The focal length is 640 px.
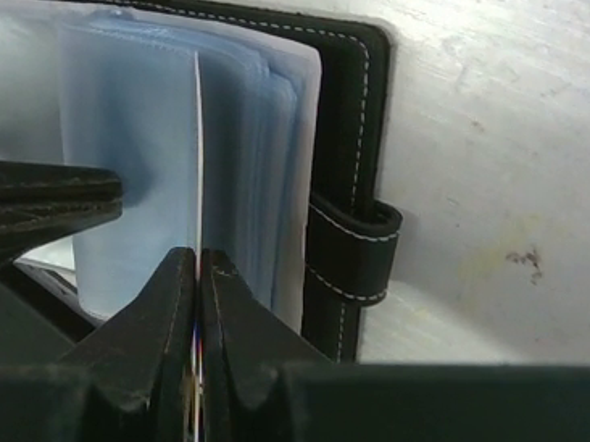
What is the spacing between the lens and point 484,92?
5.09 inches

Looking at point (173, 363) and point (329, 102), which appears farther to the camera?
point (329, 102)

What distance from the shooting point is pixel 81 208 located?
0.162m

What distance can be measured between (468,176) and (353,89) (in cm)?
3.0

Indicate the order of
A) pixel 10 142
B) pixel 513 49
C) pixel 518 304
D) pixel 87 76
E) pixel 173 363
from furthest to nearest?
pixel 10 142 → pixel 87 76 → pixel 518 304 → pixel 513 49 → pixel 173 363

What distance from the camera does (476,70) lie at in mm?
128

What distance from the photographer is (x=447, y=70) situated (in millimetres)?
131

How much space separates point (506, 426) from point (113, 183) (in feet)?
0.497

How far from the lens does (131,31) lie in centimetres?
15.4

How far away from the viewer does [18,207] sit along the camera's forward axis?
15.0cm

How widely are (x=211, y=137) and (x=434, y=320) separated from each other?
69 mm

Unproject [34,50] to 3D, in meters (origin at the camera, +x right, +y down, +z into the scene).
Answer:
(-0.078, -0.051, 0.181)

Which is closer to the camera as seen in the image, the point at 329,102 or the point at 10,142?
the point at 329,102

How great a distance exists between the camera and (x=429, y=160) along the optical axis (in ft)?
0.465

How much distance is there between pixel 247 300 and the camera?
4.23 inches

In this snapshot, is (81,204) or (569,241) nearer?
(569,241)

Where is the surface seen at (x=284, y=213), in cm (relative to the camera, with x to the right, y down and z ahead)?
(-0.3, -0.2, 15.2)

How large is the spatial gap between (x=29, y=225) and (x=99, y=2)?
2.53 inches

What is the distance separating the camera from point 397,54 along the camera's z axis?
0.135m

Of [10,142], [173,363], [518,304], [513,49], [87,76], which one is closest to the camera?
[173,363]

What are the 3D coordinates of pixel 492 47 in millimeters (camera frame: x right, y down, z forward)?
(37, -33, 125)

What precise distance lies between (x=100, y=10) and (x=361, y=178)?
8.2 cm

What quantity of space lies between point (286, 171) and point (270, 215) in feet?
0.042
